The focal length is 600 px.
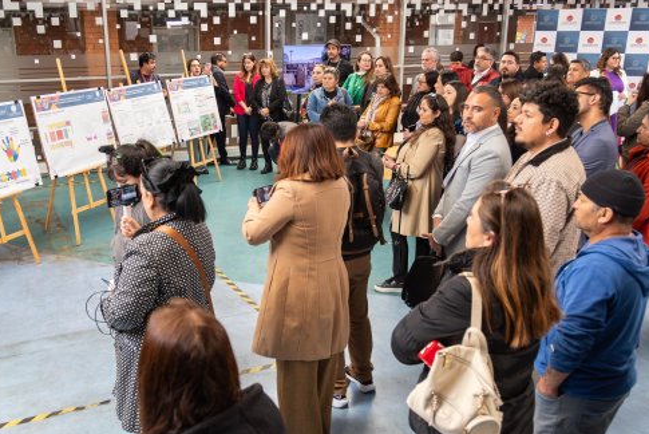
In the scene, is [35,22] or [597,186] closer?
[597,186]

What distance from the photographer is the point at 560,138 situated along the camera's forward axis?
3266 millimetres

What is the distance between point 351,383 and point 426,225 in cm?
133

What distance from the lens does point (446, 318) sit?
73.1 inches

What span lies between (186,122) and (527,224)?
6795 mm

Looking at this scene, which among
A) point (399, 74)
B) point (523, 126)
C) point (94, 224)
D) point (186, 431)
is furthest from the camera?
point (399, 74)

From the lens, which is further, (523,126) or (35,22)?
(35,22)

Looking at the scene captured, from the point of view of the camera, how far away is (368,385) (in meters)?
3.62

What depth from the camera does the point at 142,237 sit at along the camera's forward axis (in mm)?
2297

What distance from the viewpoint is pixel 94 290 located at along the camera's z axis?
4883 millimetres

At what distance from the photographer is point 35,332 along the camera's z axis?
13.6ft

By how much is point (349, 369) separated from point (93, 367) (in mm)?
1646

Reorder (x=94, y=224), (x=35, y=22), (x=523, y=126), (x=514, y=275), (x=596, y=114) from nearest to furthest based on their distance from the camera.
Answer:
(x=514, y=275) → (x=523, y=126) → (x=596, y=114) → (x=94, y=224) → (x=35, y=22)

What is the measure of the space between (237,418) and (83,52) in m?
8.98

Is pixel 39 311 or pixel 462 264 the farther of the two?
pixel 39 311

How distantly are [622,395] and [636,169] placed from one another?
2077mm

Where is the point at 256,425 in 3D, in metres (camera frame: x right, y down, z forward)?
(-0.15, 0.44, 1.27)

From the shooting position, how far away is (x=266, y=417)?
51.5 inches

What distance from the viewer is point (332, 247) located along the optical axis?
2701 mm

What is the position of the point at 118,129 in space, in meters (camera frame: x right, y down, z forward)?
(-2.35, -1.00, 6.69)

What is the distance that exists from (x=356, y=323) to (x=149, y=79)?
564 cm

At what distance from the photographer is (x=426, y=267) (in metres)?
2.97

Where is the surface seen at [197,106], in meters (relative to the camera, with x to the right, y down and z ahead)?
(-1.76, -1.52, 8.23)
